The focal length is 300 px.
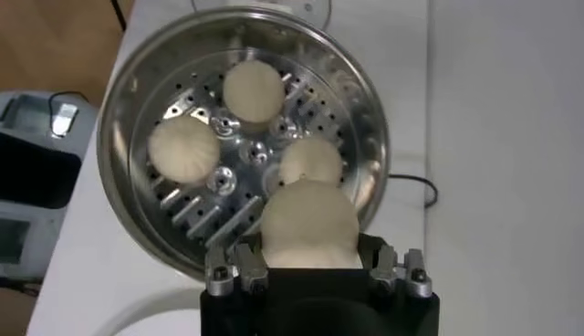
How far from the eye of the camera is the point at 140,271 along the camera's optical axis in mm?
451

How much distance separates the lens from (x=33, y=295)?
100.7cm

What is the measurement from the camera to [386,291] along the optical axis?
14.5cm

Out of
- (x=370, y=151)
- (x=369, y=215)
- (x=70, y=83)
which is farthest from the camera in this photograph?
(x=70, y=83)

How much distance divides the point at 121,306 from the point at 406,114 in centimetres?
59.8

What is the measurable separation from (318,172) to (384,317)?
21.5 centimetres

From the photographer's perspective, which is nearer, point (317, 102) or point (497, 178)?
point (317, 102)

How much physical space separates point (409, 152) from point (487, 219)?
0.190 m

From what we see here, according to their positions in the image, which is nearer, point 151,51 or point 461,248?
point 151,51

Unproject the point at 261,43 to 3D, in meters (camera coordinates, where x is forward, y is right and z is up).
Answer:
(0.383, -0.044, 0.162)

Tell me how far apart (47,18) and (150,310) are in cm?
138.4

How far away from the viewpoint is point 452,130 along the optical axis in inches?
22.76

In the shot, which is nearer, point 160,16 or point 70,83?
point 160,16

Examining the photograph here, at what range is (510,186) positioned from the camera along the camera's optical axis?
0.582 meters

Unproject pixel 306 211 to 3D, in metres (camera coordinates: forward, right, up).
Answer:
(0.211, 0.008, -0.030)

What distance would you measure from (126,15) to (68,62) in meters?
0.306

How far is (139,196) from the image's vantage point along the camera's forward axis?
328 millimetres

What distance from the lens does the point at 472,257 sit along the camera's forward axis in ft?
1.764

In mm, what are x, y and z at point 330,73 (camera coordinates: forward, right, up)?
(373, 44, 120)

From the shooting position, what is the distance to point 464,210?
554 mm

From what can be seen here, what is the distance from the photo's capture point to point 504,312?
52.9 centimetres

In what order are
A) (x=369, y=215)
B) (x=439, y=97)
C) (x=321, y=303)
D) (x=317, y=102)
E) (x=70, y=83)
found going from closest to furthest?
(x=321, y=303) < (x=369, y=215) < (x=317, y=102) < (x=439, y=97) < (x=70, y=83)

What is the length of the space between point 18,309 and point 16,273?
0.901 ft
